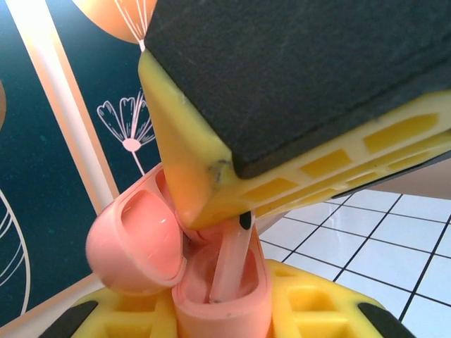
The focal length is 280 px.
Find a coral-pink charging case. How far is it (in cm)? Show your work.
Pixel: (135, 237)
Opposite edges: (119, 195), (149, 294)
Span in pixels = √((149 − 119)² + (294 − 195)²) = 103 px
Physical span ≈ 2.2 cm
Distance = focal length × physical span / span in pixels = 280 × 2.2 / 103 = 6.0 cm
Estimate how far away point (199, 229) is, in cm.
6.9
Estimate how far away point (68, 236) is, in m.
0.40
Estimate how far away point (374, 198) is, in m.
0.65
